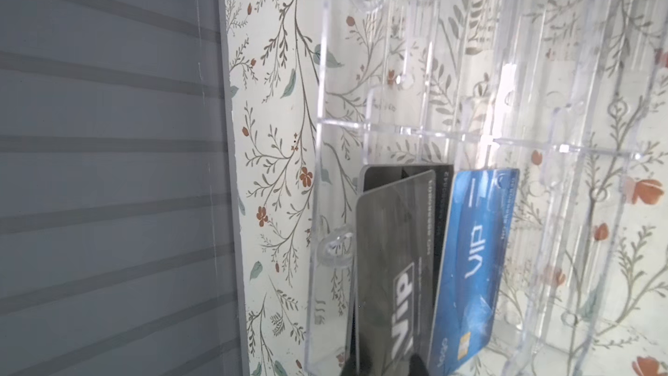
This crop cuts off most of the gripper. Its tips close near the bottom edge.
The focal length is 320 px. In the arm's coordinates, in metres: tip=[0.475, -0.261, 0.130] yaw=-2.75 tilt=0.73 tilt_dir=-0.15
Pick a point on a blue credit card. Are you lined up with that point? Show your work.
Blue credit card: pixel (480, 191)
Where the gripper would land if lowered straight down: (382, 371)
Offset right in the picture: about 0.010 m
Offset up in the picture: about 0.047 m
Picture right, in the arm's axes = (cos(yaw), sin(yaw)) = (cos(-2.75), sin(-2.75)) = (-0.924, -0.382)
Picture up, in the arm's axes = (-sin(yaw), cos(yaw)) = (0.382, -0.924)
Move = offset right * picture right + offset up * picture up = 0.010 * (-0.924, -0.382) + 0.047 * (0.382, -0.924) = (0.009, -0.047) m
Target = tip + move = (0.475, -0.261) + (0.009, -0.047) = (0.484, -0.308) m
Length of the move = sqrt(0.009^2 + (-0.047)^2) = 0.048 m
Lined up (within 0.02 m)? 0.048 >= 0.02, so no
